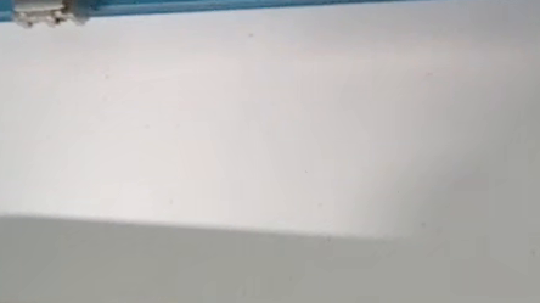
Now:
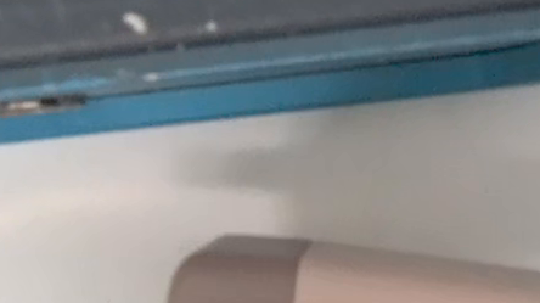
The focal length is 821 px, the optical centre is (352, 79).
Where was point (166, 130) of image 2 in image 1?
out of view
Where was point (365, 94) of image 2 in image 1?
out of view
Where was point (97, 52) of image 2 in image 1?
out of view
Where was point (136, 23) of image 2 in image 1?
out of view
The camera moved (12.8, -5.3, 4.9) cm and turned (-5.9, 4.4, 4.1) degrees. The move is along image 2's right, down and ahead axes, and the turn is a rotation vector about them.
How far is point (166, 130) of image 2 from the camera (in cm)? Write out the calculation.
Match in image 1: out of view, so can't triangulate
Estimated depth ≈ 12.8 cm
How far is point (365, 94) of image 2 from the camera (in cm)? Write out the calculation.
Match in image 1: out of view, so can't triangulate
Estimated depth ≈ 12.3 cm
